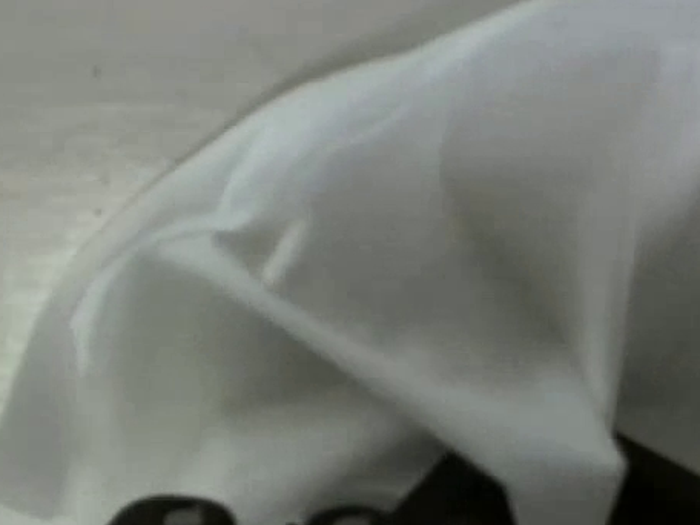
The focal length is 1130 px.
The z-distance from the camera to point [694, 71] is 14 centimeters.
The distance from the camera to point [69, 338] is 16 centimeters.
Point [690, 227] has a depth from the camera of 15 centimeters.
The actual distance between point [694, 71] and point [625, 40] is close to 1 centimeter.
The photo places point [413, 281] at a depth of 15 centimeters.
The camera sees point [625, 40] at a depth of 14 centimeters.
The camera sees point [195, 387] at a depth of 16 centimeters.
